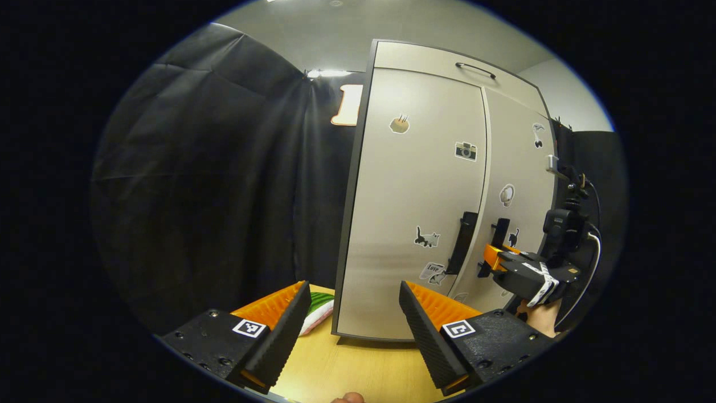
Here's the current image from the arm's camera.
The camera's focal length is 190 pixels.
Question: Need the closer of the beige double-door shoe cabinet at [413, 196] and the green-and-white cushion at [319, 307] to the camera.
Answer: beige double-door shoe cabinet

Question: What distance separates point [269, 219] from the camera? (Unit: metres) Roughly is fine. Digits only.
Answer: 0.76

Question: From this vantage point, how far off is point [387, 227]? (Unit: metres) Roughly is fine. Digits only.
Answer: 0.33

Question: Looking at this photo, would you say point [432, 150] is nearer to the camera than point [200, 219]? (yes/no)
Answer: yes

